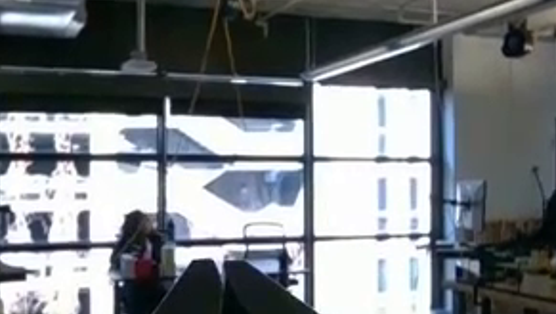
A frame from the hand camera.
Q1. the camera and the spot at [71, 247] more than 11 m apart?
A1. nope

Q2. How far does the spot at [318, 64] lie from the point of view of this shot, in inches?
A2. 211 in

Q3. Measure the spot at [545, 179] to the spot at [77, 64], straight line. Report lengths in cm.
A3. 389 cm

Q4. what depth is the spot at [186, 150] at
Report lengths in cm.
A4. 490 cm

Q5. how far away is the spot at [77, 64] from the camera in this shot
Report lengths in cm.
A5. 460 cm

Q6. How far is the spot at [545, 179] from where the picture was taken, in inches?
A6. 217 in

